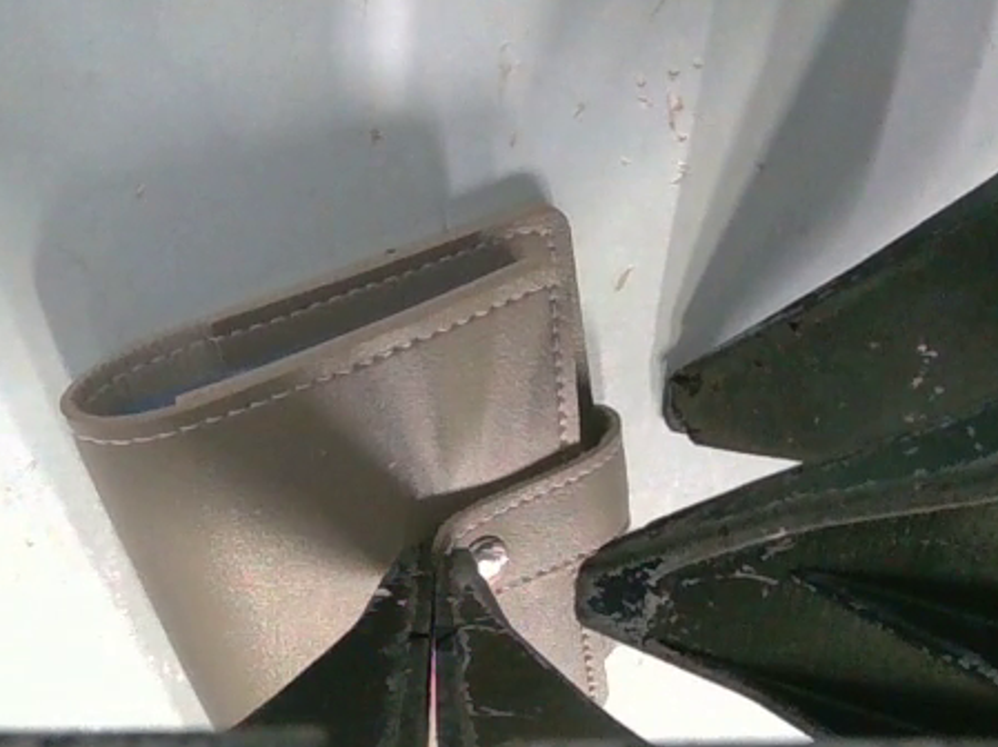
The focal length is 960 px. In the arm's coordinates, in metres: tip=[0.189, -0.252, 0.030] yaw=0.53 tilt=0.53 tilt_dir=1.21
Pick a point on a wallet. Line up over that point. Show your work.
Wallet: pixel (365, 419)
Spot straight below the gripper: (384, 501)
Error right in the picture ≈ -0.009 m
Error up in the picture ≈ 0.028 m
Picture right, in the arm's axes = (cos(yaw), sin(yaw)) = (cos(0.53), sin(0.53)) = (0.863, 0.506)
Picture up, in the arm's axes = (-sin(yaw), cos(yaw)) = (-0.506, 0.863)
Move = error right × picture right + error up × picture up = -0.009 × (0.863, 0.506) + 0.028 × (-0.506, 0.863) = (-0.022, 0.020) m
Goal = tip + move = (0.189, -0.252) + (-0.022, 0.020) = (0.167, -0.232) m
Length of the move = √((-0.022)² + 0.020²) = 0.030 m
Lined up to begin with (within 0.02 m)? 0.030 ≥ 0.02, so no
